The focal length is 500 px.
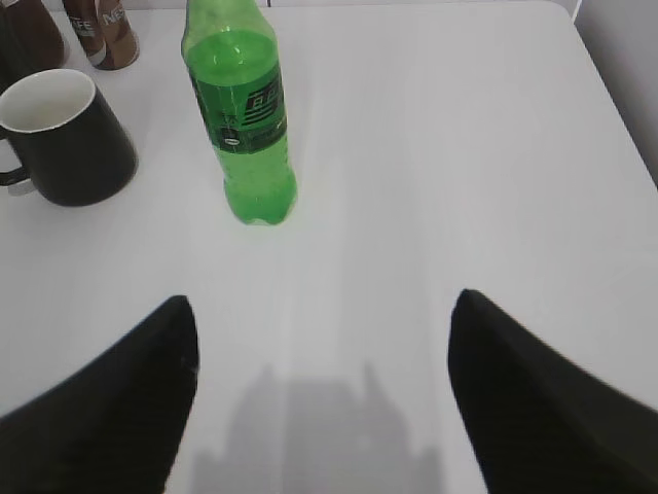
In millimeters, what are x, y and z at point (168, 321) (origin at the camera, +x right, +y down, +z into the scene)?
(-33, 19, 104)

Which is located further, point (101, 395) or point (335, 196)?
point (335, 196)

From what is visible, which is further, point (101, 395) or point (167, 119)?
point (167, 119)

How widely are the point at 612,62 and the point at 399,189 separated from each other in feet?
1.029

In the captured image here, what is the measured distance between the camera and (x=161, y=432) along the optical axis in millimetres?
96

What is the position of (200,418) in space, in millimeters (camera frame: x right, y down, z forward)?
(-86, 126, 336)

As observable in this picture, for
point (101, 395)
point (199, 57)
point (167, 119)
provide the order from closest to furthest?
1. point (101, 395)
2. point (199, 57)
3. point (167, 119)

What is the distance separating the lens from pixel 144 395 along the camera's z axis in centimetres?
9.0

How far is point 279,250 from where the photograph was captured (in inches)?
16.29

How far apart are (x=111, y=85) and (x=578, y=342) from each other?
0.518 m

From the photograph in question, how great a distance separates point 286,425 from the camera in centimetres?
33.0

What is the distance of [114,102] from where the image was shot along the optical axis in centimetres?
54.1

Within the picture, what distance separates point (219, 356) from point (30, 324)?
0.151 metres

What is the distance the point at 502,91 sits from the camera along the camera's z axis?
51.8 centimetres

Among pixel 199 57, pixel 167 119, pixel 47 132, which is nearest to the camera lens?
pixel 199 57

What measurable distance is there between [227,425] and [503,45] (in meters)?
0.479

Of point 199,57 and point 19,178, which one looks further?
point 19,178

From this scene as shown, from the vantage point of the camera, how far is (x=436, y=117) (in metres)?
0.500

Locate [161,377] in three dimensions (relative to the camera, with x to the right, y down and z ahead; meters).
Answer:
(-0.032, 0.029, 0.097)

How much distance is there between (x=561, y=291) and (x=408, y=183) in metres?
0.153

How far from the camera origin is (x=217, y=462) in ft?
1.047

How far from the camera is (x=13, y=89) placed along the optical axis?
42.4cm

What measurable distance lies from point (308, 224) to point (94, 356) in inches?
7.47
